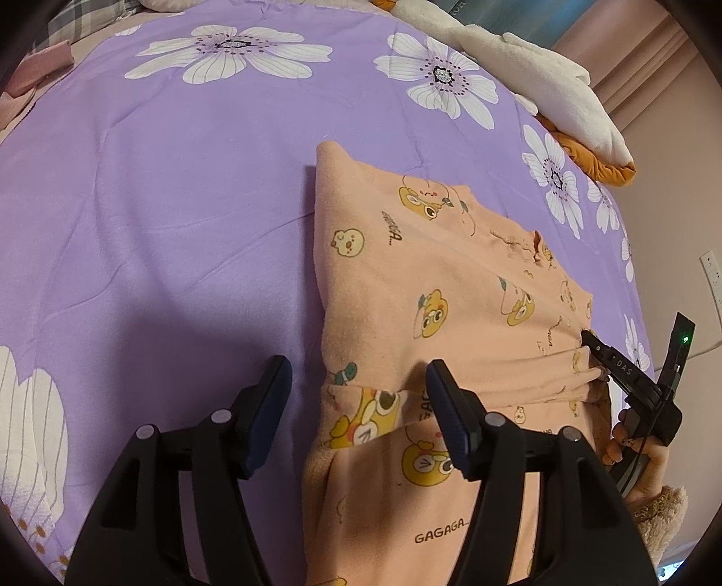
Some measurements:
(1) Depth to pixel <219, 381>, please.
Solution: ~9.1 cm.
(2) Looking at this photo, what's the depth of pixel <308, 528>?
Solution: ~7.6 cm.
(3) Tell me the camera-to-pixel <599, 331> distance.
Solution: ~28.1 cm.
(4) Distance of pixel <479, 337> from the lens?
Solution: ~14.4 cm.
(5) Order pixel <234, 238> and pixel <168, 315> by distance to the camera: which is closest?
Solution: Pixel <168, 315>.
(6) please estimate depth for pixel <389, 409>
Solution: ~8.9 cm.
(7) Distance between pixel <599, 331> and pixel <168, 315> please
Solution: ~45.5 cm.
